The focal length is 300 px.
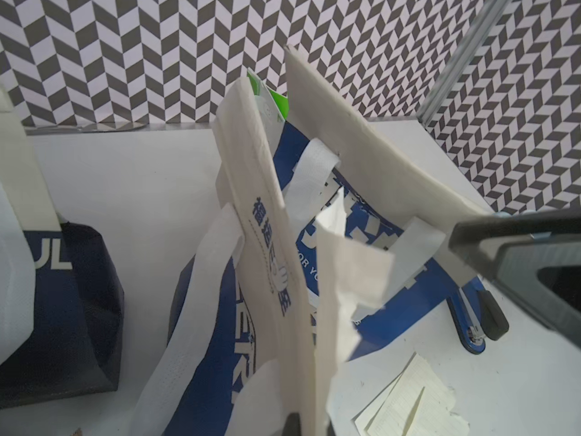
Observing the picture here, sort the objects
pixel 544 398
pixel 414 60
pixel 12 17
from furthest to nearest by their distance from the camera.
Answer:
pixel 414 60 → pixel 544 398 → pixel 12 17

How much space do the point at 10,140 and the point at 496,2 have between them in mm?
833

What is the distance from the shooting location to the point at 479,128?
73.6 centimetres

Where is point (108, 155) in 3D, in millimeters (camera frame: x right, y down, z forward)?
(-269, -84, 463)

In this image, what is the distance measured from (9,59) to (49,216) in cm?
34.9

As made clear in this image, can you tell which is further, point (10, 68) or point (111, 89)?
point (111, 89)

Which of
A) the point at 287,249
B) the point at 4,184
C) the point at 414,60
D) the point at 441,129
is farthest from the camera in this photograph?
the point at 441,129

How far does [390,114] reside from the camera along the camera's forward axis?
31.04 inches

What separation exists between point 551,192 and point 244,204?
0.736 meters

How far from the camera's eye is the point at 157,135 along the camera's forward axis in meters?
0.518

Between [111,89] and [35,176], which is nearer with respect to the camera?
[35,176]

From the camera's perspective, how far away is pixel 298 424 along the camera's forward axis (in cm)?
7.9

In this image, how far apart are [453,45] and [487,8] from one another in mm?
78

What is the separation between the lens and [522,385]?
1.403ft

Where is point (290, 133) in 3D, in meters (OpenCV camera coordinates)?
(0.001, -0.064, 0.261)

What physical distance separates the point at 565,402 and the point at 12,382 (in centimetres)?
66.7

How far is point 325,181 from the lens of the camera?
10.06 inches

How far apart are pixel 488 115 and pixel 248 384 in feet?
2.637

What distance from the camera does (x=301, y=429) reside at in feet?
0.251

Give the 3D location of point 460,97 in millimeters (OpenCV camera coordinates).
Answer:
(409, -267, 761)

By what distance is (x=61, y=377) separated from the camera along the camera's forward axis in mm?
218

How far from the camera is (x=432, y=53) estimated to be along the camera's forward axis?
2.292 ft
